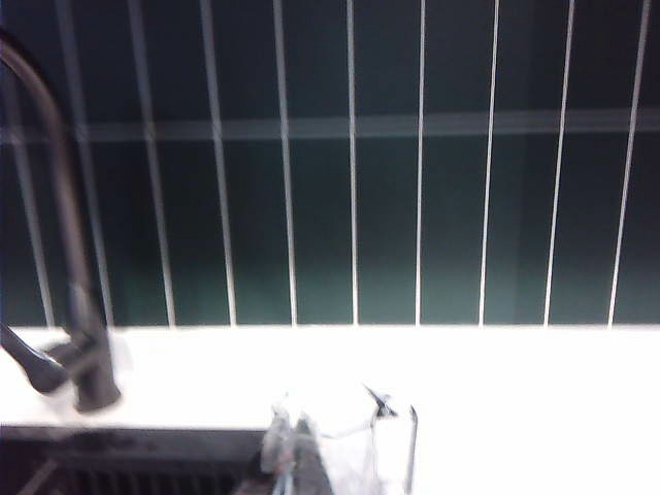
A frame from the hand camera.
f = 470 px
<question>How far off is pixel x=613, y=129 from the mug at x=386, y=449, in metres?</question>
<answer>0.421 m</answer>
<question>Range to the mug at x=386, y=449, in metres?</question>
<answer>0.330 m</answer>
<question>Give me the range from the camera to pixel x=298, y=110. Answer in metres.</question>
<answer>0.525 m</answer>
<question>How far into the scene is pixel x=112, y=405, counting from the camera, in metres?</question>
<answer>0.528 m</answer>
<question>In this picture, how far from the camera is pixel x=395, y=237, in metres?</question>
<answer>0.554 m</answer>
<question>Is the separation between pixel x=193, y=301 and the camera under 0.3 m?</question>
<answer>no</answer>
